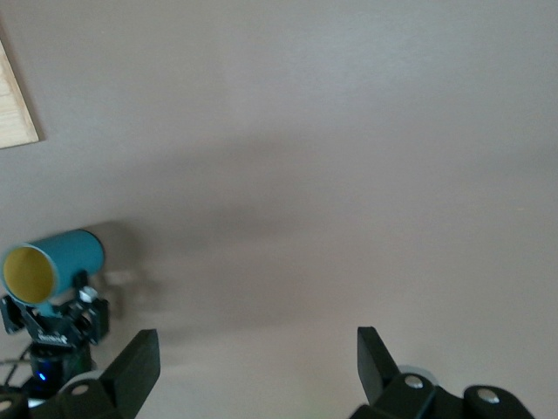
1. depth of the point at [106, 202]
[millimeters]
approx. 495 mm
2. The cup at pixel [54, 262] is less than 300 mm from camera, true? Answer yes or no.
no
3. Could you check which is nearer to the camera, the point at [106, 209] or the point at [371, 366]?
the point at [371, 366]
4. How far back from the lens is the point at [353, 312], in millimeters?
approx. 533 mm
5. What's the range from the camera to the point at [539, 340], in millimeters?
approx. 533 mm
